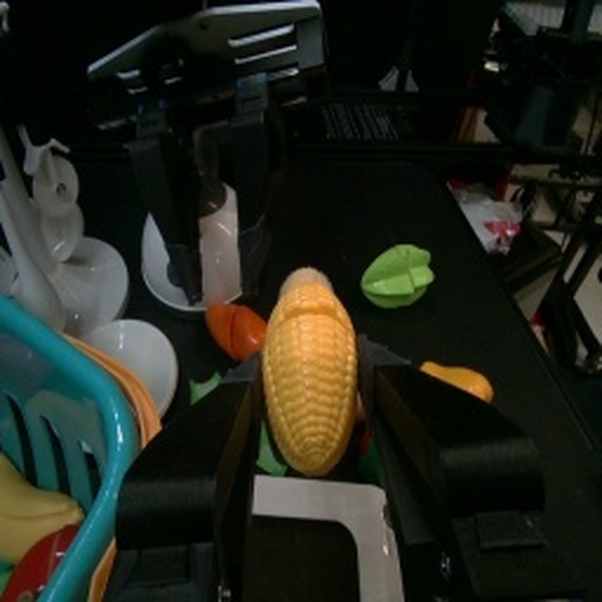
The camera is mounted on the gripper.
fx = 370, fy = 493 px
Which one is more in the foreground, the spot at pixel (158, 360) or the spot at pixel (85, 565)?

The spot at pixel (85, 565).

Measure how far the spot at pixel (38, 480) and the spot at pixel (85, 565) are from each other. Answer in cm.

Around 14 cm.

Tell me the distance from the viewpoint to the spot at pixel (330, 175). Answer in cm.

Around 50 cm.

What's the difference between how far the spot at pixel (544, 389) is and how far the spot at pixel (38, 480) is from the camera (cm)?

Around 10 cm.

